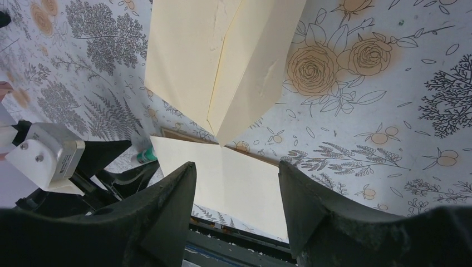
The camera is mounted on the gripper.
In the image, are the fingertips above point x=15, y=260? Yes.
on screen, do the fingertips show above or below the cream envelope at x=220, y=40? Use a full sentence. In the camera image, the fingertips are below the cream envelope at x=220, y=40.
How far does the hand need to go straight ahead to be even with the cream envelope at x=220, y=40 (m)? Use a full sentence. Counting only the direction the gripper points, the cream envelope at x=220, y=40 is ahead of the jaw tips by 0.121 m.
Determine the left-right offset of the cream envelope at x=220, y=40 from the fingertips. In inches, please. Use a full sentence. Centering the tool tip on the cream envelope at x=220, y=40 calls for a sideways translation of 0.6 in left.
